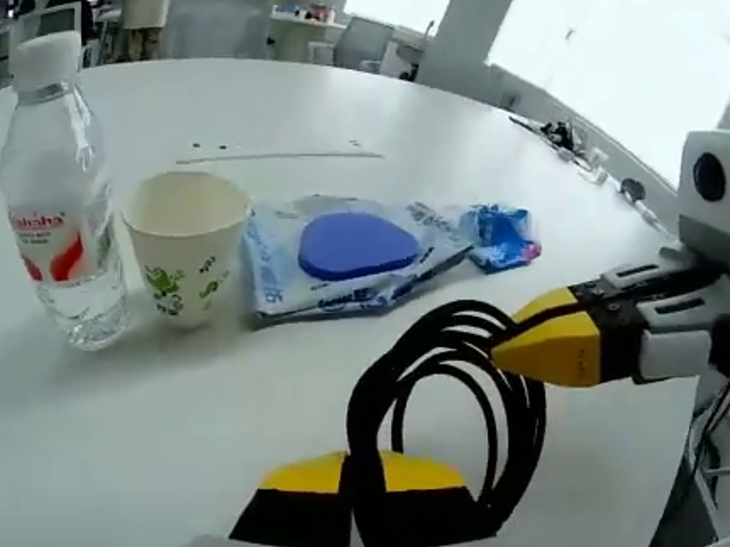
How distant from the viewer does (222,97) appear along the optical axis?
53.0 cm

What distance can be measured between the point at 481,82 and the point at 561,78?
26.78 inches

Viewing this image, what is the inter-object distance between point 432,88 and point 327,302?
1.188 meters

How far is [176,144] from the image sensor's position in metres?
0.375

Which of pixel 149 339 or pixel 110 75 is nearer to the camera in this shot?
pixel 149 339

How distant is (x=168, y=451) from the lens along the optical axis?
151 mm

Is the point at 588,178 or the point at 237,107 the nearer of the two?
the point at 237,107

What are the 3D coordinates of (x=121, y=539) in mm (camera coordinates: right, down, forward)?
(-121, 127, 106)

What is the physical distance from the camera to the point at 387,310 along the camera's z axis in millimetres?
278

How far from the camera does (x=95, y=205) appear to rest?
0.129 m

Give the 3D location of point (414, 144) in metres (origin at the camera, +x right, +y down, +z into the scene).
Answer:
(0.085, -0.225, 0.591)

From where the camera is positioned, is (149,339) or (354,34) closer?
(149,339)

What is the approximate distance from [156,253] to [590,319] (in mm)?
205

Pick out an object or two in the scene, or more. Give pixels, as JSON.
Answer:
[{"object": "black cable coil", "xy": [446, 402]}]

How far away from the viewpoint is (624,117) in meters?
1.685

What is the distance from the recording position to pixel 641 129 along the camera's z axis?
1609 mm

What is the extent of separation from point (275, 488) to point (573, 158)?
57.78 inches

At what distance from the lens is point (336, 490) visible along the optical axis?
0.251ft
